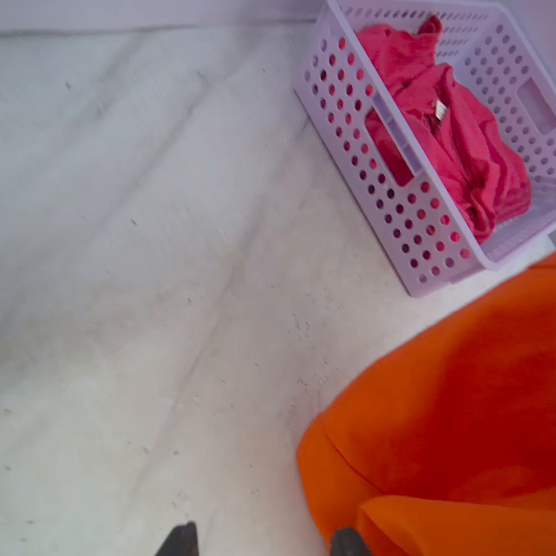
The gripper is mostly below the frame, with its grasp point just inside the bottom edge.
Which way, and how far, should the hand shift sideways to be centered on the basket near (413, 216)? 12.3cm to the right.
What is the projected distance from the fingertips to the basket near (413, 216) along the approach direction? 27.3cm.
